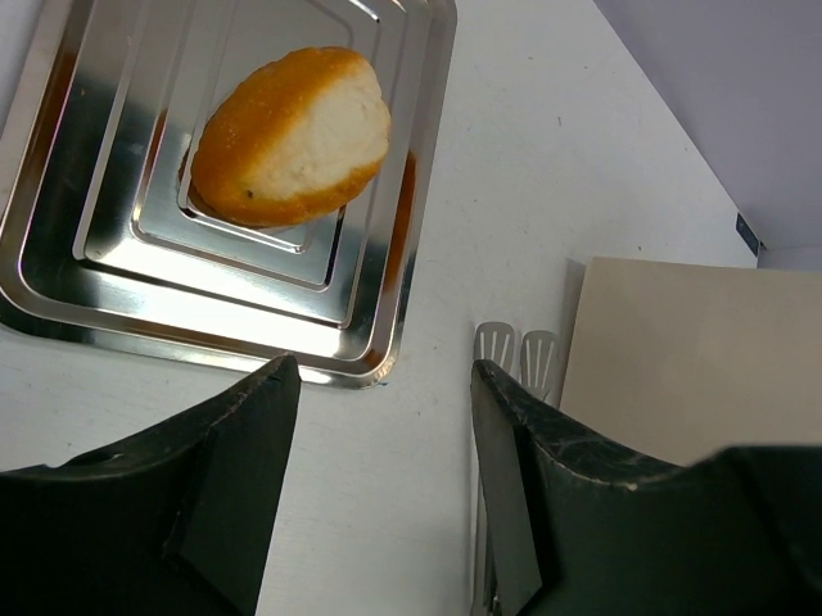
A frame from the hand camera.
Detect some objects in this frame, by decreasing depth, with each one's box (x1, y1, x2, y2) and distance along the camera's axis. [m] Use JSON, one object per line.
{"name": "metal tongs", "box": [470, 322, 559, 616], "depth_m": 0.467}
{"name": "beige cardboard box", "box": [560, 259, 822, 463], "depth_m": 0.444}
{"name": "bread roll", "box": [191, 47, 390, 227], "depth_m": 0.286}
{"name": "silver metal tray", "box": [0, 0, 456, 388], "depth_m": 0.277}

